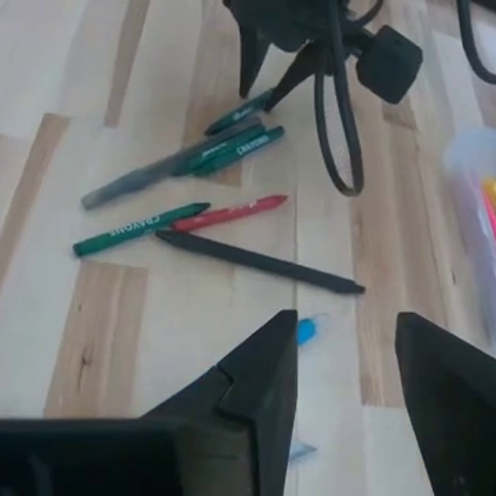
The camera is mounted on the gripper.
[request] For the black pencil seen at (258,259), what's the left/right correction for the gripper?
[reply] 4.4 centimeters left, more or less.
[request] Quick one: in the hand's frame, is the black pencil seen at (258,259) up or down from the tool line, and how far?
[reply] Move 5.4 centimeters down.
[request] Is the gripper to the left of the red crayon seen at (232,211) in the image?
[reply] no
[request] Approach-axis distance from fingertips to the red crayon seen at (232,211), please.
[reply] 19.9 centimeters in the pointing direction.
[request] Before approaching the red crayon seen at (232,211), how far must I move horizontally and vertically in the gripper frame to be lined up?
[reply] It's 6.2 centimeters left and 2.6 centimeters down in the gripper's frame.
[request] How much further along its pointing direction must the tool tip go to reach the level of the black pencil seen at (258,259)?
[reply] Close to 17.9 centimeters.
